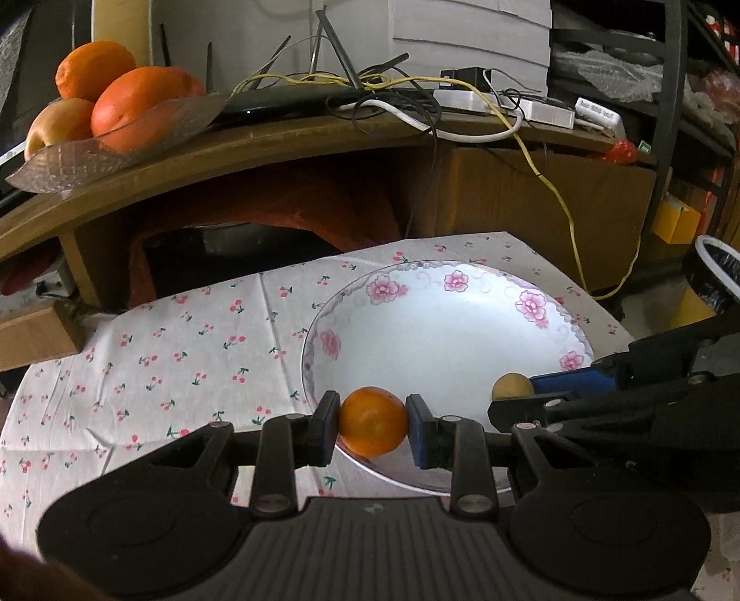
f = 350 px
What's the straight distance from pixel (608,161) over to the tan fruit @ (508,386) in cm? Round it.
44
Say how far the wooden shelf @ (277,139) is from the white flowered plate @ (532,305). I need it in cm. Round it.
24
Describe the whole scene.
A black gripper holds a small orange fruit in front of a white plate with pink flowers, while another dark gripper reaches in from the right with a small tan round object. The table is covered with a white cloth printed with red cherries. Behind it, a wooden shelf holds a clear dish of fruit and a tangle of cables, with a dark rack to the right.
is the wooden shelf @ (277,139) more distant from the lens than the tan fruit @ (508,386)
Yes
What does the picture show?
A black gripper holds a small orange fruit over a white flowered plate on a cloth-covered table.
